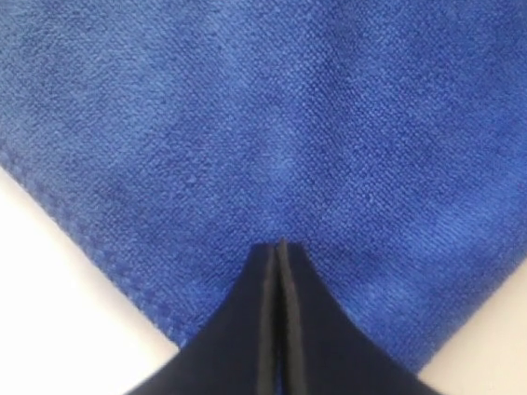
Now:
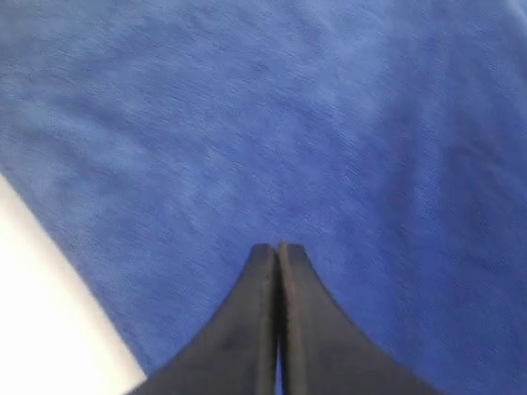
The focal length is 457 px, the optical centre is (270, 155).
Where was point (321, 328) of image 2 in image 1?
on the gripper
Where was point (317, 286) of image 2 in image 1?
on the gripper
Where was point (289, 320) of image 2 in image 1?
on the gripper
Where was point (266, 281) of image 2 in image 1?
on the gripper
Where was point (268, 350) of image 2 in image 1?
on the gripper
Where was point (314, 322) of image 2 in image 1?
on the gripper
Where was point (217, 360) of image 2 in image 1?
on the gripper
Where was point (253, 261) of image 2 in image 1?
on the gripper
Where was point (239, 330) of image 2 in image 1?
on the gripper
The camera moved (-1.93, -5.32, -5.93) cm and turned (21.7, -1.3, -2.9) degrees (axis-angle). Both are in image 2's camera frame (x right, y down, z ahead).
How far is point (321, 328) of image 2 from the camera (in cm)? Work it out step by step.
Match in image 1: it moves with the camera, so can't triangulate
Depth by eye: about 7.8 cm
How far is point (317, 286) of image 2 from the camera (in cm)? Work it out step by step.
Match in image 1: it moves with the camera, so can't triangulate
Depth by eye: about 9.3 cm
